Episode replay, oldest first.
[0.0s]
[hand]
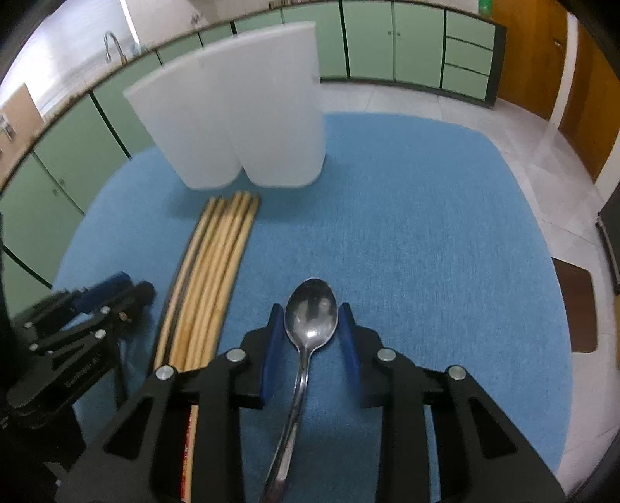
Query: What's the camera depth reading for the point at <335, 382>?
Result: 0.112 metres
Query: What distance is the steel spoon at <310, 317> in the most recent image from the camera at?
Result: 0.124 metres
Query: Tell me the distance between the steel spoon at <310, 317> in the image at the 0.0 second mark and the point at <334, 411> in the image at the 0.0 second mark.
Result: 0.053 metres
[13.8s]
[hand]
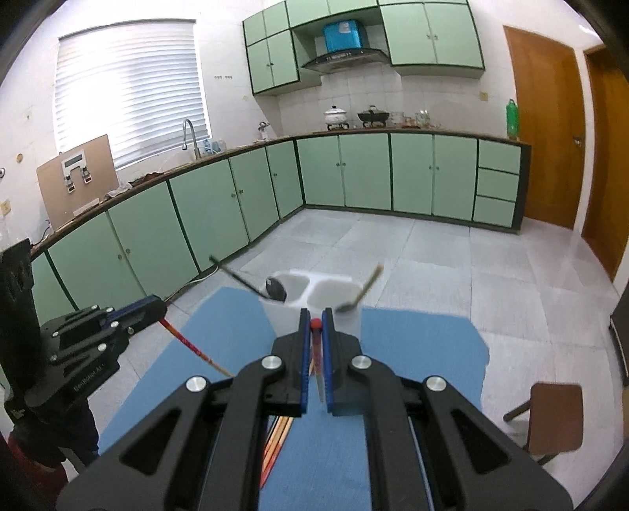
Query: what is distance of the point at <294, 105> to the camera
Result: 2.422 metres
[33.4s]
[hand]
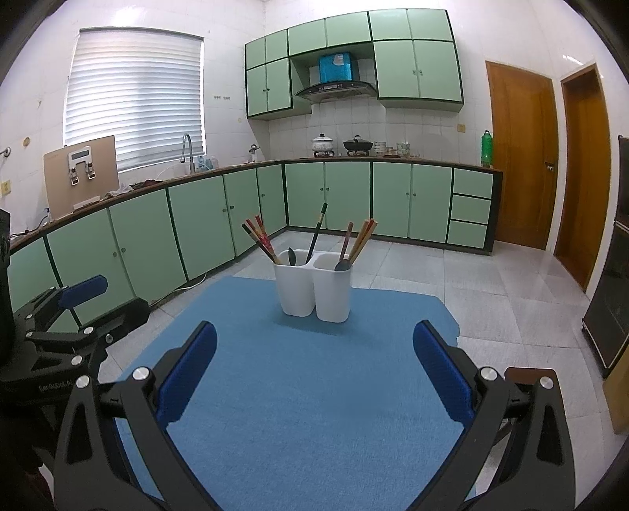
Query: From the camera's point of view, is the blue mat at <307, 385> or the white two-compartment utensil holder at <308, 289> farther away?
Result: The white two-compartment utensil holder
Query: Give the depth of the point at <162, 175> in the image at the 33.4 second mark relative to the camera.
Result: 1.674 metres
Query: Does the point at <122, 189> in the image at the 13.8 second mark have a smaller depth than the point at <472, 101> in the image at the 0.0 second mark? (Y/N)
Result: Y
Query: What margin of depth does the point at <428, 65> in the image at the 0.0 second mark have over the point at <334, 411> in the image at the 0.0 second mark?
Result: 1.048 metres
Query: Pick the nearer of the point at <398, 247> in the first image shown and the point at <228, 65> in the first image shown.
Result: The point at <228, 65> in the first image shown
